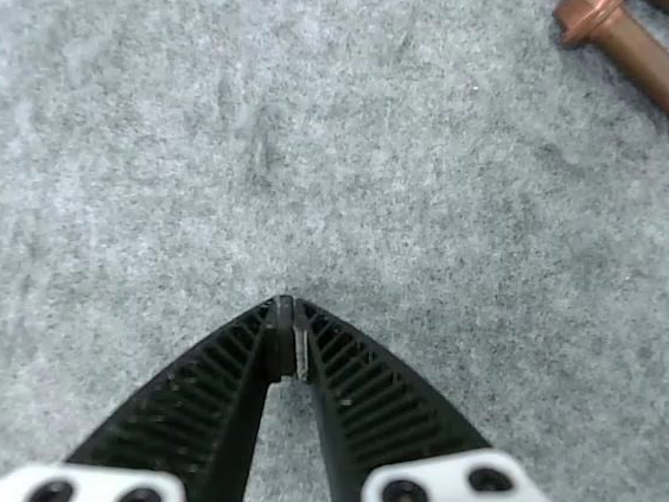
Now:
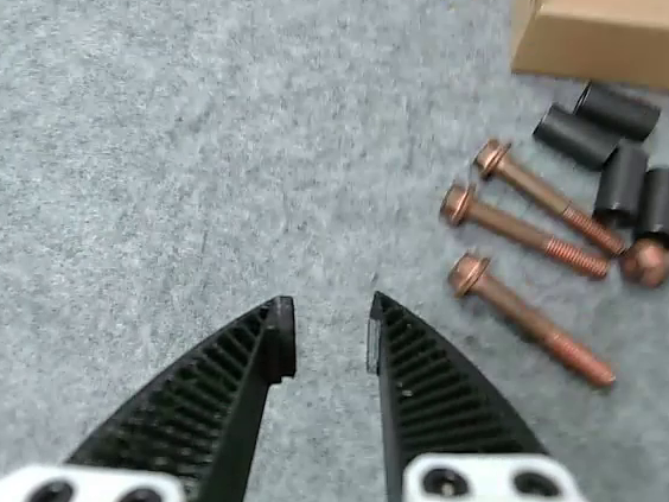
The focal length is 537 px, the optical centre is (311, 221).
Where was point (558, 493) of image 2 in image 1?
on the gripper
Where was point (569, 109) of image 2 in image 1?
out of view
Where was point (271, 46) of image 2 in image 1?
out of view
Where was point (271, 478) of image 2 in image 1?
[182, 331]
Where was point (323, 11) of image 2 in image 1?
out of view
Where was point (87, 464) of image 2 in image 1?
on the gripper
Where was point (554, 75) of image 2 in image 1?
out of view
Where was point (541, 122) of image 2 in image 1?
out of view
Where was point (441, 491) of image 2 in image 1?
on the gripper
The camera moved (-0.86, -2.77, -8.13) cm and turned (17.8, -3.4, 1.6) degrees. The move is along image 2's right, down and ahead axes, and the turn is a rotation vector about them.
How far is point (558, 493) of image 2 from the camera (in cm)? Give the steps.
In image 1: it moves with the camera, so can't triangulate
Depth by eye ≈ 7.2 cm
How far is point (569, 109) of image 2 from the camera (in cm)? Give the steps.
In image 1: out of view, so can't triangulate
Depth by eye ≈ 26.0 cm
